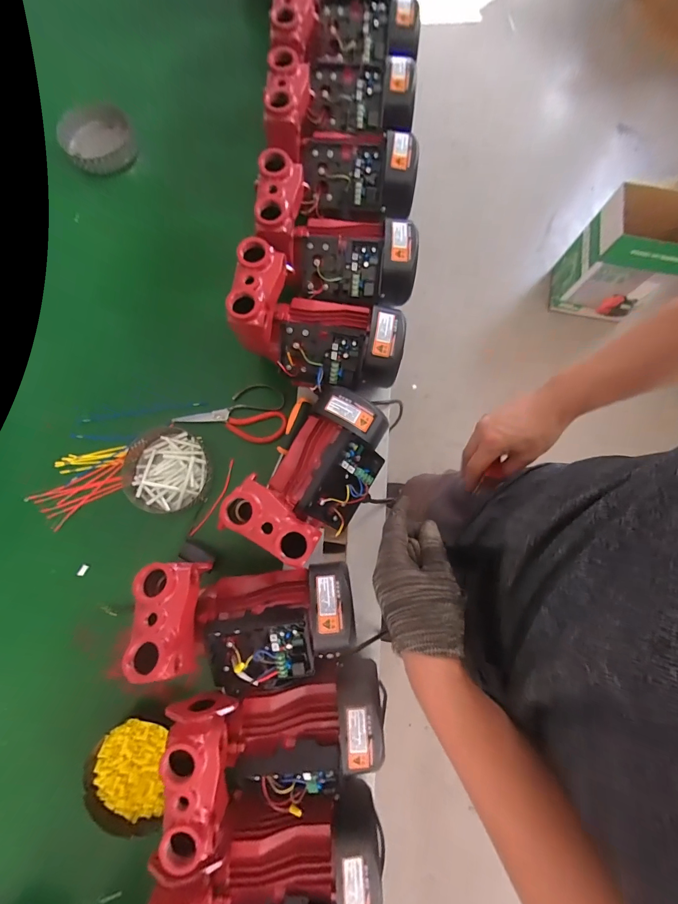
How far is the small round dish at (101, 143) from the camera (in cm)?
70.3
